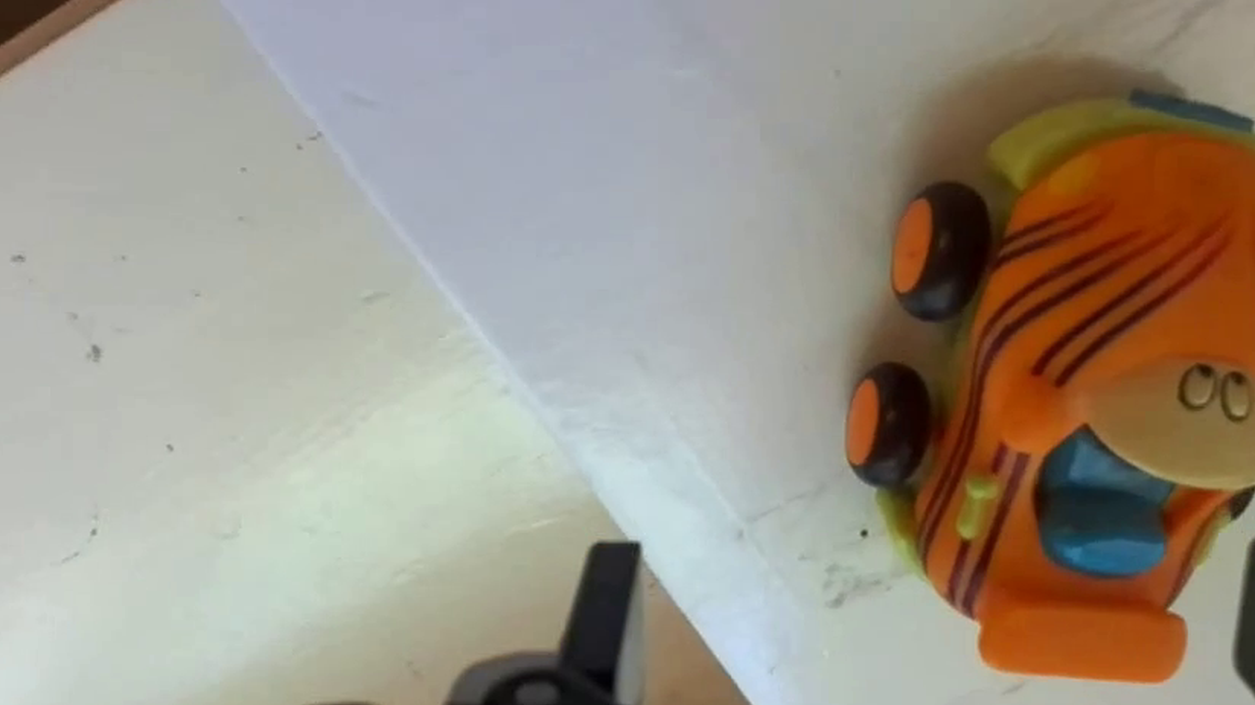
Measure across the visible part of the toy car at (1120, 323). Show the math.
True size ~ 12.1 cm
Opposite edges: (1028, 672), (1180, 99)
Apparent size = sqrt((1180 - 1028)**2 + (672 - 99)**2) = 593 px
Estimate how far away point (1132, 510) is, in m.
0.233
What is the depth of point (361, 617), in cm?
53.8
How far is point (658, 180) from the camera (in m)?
0.236
